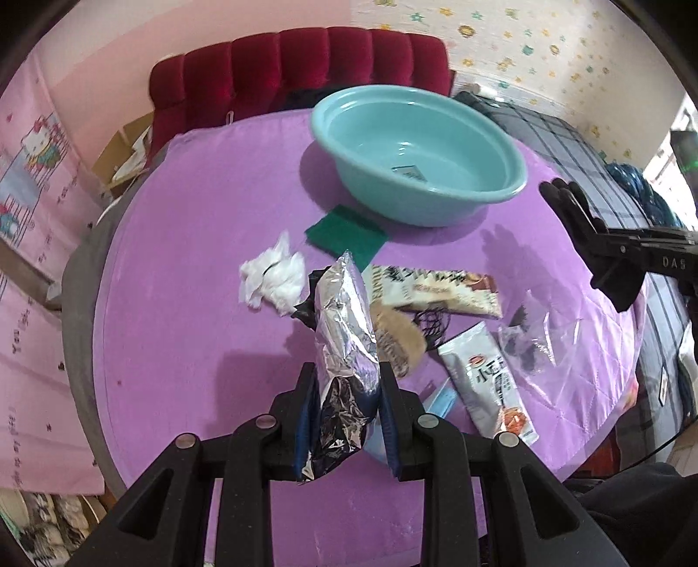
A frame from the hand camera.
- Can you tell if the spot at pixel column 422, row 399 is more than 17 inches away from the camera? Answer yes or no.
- no
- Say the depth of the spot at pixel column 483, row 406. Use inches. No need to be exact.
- It's about 8 inches away.
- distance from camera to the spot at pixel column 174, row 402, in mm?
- About 206 millimetres from the camera.
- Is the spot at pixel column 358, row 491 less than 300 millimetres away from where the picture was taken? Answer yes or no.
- yes
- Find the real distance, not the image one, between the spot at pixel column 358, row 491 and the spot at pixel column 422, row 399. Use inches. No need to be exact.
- Estimated: 4 inches.
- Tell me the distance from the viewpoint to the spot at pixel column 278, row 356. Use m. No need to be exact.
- It's roughly 0.23 metres from the lens.
